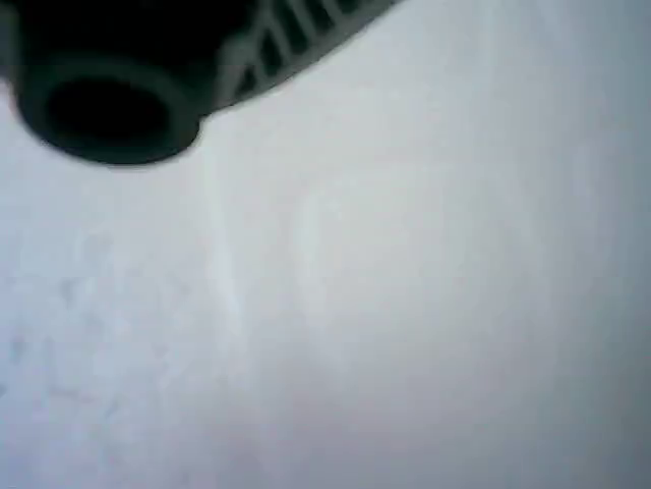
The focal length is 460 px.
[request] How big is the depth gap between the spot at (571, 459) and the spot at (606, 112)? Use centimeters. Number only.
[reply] 4.1
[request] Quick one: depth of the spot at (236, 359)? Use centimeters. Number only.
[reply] 24.2
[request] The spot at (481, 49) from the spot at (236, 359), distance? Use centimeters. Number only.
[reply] 19.1
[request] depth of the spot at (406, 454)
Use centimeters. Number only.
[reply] 25.6
